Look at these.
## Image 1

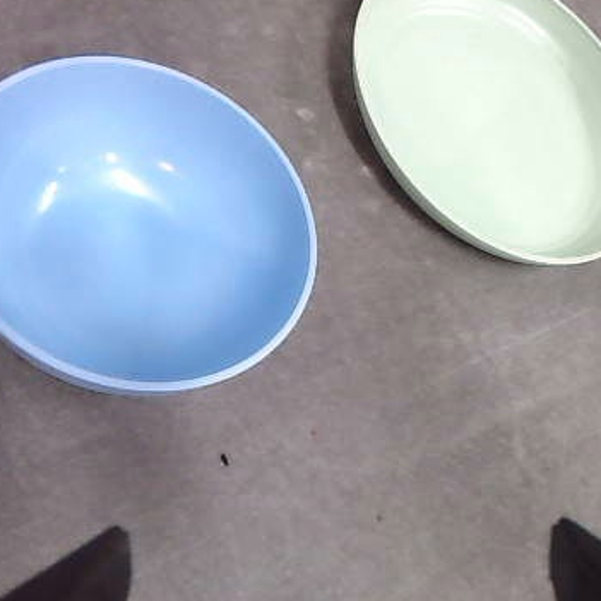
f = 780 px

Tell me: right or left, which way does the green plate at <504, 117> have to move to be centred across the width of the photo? left
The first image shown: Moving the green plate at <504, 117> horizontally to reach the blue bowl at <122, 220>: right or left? left
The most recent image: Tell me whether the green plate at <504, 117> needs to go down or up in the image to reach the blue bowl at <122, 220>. down
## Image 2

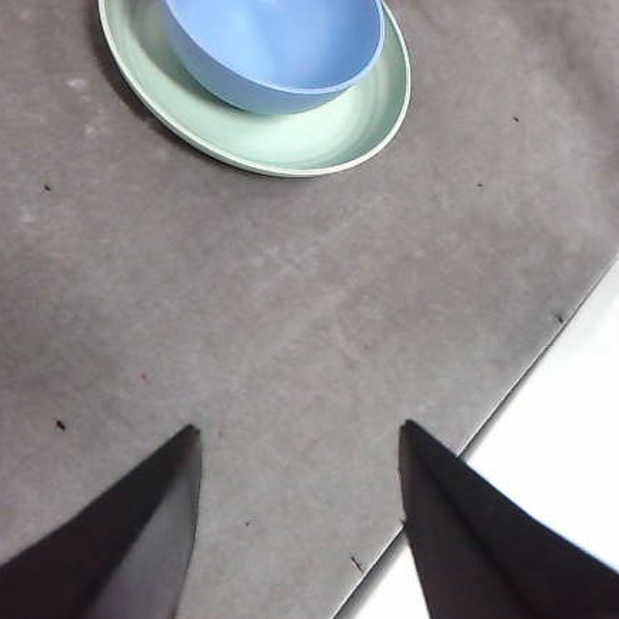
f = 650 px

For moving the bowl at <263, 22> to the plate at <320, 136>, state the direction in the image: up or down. down
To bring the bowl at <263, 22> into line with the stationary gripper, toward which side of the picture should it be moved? right
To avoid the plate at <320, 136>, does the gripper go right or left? left
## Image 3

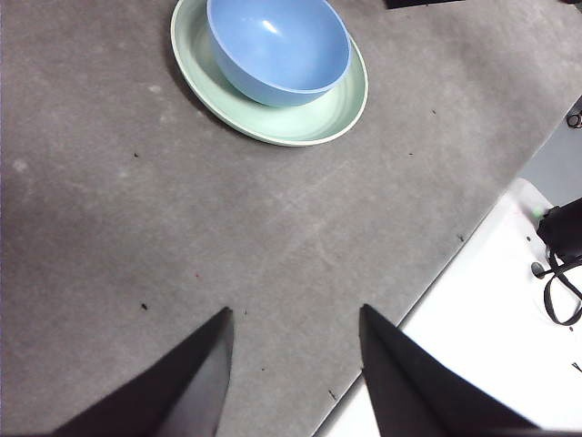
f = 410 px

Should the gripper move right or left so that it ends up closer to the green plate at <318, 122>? right
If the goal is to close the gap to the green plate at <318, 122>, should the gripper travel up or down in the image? up
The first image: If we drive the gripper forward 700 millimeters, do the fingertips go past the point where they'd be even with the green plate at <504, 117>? yes
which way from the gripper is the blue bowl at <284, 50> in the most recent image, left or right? left
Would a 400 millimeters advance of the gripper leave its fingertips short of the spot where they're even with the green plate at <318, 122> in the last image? no
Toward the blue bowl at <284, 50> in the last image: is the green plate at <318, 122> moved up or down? up
